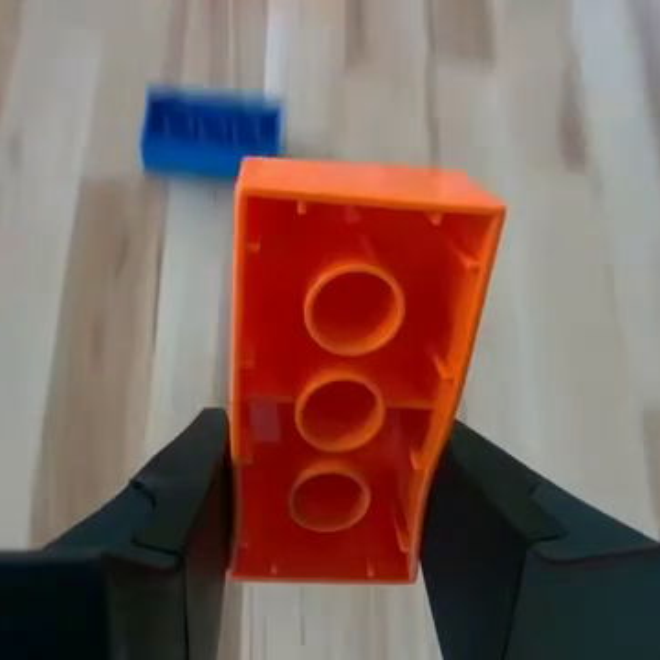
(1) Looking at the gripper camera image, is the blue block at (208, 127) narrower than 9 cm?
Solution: yes
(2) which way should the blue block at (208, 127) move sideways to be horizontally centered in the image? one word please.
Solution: right
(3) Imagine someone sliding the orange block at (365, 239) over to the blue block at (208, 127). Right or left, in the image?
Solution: left
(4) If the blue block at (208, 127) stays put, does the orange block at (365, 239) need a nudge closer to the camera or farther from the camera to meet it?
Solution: farther
